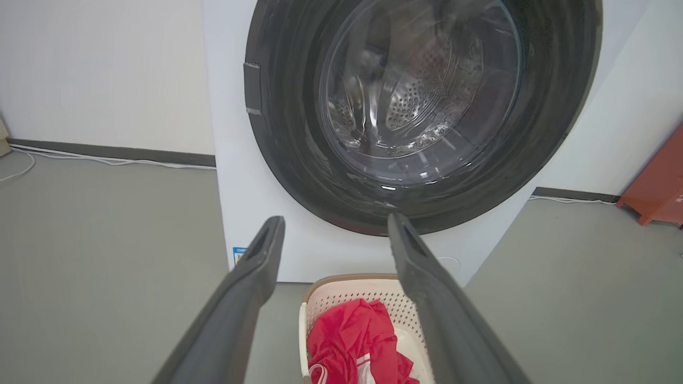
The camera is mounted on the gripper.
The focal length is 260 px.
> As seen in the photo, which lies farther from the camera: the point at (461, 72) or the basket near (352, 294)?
The basket near (352, 294).
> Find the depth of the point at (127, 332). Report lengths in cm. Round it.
48 cm, roughly.
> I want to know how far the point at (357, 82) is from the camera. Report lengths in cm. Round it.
It's roughly 40 cm from the lens.
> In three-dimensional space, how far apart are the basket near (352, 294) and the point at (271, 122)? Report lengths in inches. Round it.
About 14 in.
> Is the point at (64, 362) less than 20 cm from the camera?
no
